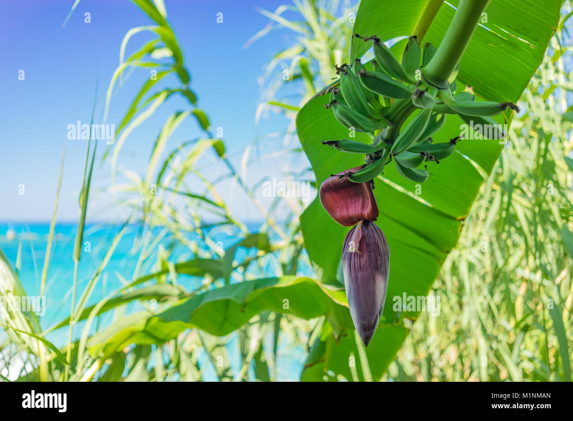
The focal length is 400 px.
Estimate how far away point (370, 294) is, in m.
0.659
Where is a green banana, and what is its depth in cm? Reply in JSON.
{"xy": [475, 106], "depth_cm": 51.0}
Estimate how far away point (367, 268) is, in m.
0.665
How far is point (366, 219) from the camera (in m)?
0.731
